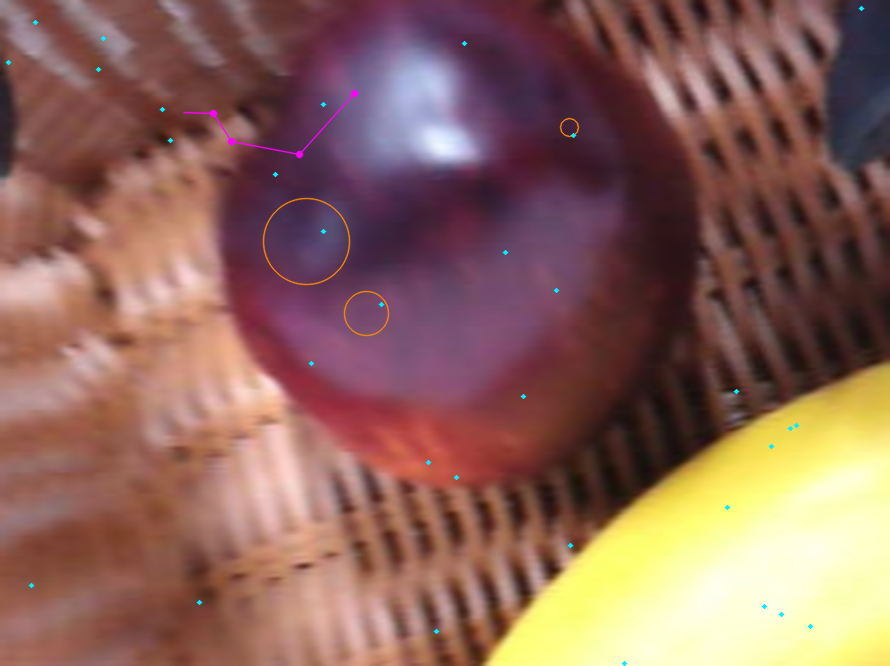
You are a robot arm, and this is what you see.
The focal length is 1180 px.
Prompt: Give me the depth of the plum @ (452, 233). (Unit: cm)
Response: The distance between the camera and the plum @ (452, 233) comes out to 13.1 cm.

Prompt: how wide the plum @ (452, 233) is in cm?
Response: To fit around the plum @ (452, 233), the fingers should spread 5.6 cm.

